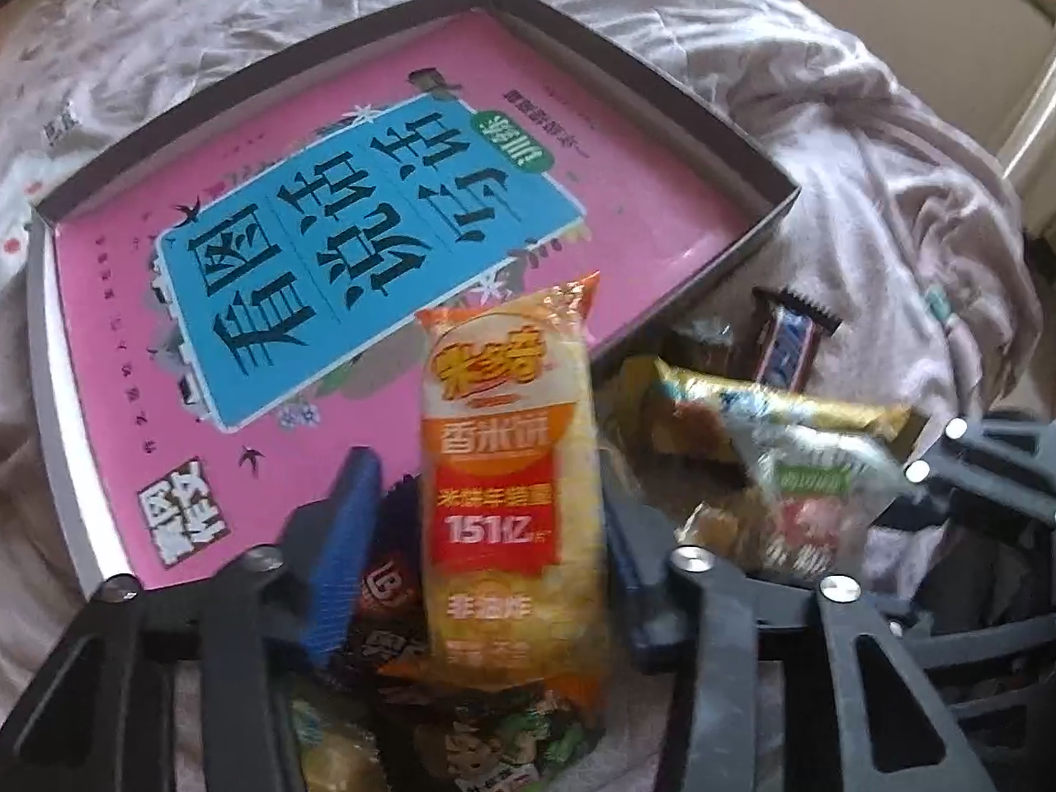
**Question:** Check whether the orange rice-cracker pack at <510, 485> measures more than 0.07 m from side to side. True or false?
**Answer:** False

